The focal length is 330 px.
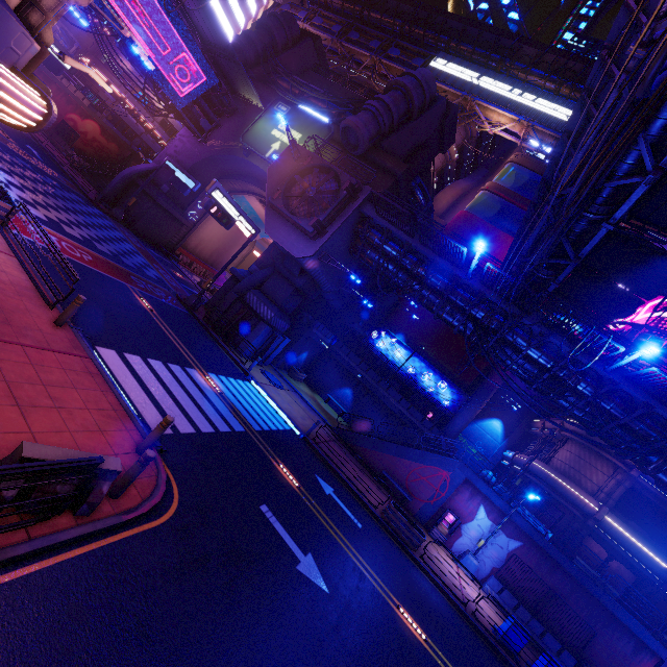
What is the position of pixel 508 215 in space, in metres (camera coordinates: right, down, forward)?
(20.46, -13.87, 39.09)

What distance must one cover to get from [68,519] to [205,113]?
117 ft

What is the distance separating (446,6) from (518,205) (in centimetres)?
7565

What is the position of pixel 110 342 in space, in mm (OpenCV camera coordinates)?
(-7631, 304, 11438)

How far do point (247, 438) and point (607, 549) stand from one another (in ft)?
89.3

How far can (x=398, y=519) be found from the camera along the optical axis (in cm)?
1631

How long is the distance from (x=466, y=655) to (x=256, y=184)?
1401 inches

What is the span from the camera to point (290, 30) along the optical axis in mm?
32250

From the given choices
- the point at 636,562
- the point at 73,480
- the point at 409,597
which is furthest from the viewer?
the point at 636,562

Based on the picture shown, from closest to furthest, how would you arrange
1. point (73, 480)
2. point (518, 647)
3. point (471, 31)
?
1. point (73, 480)
2. point (518, 647)
3. point (471, 31)

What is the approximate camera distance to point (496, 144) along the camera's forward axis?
2327 inches

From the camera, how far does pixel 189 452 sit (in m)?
9.57

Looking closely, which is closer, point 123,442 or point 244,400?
point 123,442

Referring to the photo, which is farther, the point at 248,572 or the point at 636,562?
the point at 636,562

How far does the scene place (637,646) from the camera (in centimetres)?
1753

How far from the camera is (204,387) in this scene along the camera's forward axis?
1422 cm

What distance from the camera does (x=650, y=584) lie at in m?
22.2

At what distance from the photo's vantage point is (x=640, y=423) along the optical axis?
1516 cm

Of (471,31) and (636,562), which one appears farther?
(471,31)

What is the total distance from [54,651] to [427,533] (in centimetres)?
2078

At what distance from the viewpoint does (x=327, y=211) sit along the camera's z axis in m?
19.5

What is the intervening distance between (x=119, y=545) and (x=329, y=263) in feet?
56.2

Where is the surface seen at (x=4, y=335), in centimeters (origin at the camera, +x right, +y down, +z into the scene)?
(-757, 4, 768)
